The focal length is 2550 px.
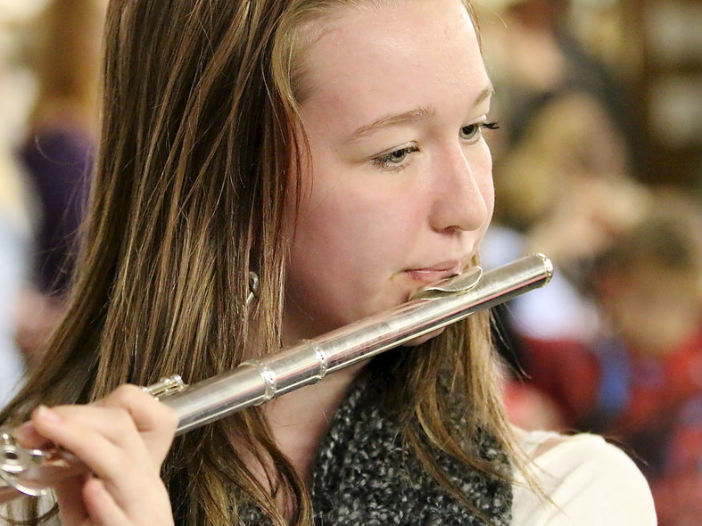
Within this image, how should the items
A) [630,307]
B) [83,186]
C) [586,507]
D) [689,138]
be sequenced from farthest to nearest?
[689,138] > [630,307] > [83,186] > [586,507]

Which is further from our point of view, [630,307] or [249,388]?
[630,307]

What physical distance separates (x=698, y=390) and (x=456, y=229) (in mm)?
2567

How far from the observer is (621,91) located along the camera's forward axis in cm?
1174

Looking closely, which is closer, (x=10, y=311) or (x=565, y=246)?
(x=10, y=311)

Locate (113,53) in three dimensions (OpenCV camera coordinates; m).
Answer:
(-0.23, -0.21, 2.51)

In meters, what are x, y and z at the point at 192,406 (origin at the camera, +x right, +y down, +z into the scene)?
(-0.12, 0.11, 1.93)

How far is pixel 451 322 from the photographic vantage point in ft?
7.48

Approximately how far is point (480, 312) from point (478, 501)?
206 mm

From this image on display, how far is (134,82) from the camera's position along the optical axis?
2.44 meters

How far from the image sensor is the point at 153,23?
94.1 inches

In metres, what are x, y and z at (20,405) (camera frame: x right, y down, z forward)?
(-0.32, 0.14, 2.49)

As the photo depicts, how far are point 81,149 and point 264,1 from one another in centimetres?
482

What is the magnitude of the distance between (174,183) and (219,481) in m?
0.27

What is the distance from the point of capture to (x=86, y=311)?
2.49 meters

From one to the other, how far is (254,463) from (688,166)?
34.8 ft

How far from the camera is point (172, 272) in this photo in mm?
2315

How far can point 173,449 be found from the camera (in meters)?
2.34

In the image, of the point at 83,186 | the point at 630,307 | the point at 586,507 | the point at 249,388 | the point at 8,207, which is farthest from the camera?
the point at 8,207

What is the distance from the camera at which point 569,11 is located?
10.8 m

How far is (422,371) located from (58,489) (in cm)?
68

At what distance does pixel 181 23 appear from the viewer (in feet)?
7.66
